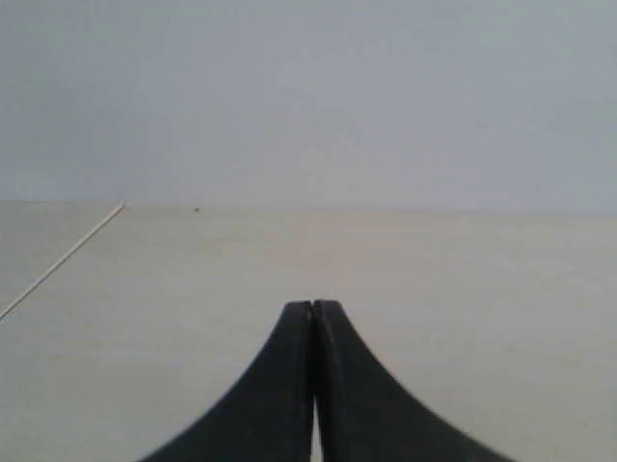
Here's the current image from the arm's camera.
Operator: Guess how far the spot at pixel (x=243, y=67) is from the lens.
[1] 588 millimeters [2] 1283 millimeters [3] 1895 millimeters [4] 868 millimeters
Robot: 1
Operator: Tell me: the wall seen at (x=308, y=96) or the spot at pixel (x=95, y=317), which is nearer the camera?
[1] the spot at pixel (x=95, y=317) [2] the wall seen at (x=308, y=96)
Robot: 1
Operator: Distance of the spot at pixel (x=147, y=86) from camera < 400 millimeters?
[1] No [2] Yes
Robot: 1
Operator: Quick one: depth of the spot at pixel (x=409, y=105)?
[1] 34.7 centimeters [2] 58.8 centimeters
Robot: 2
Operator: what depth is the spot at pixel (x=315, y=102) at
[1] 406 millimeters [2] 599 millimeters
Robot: 2
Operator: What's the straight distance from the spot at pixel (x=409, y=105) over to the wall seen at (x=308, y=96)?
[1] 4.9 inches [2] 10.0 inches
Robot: 1
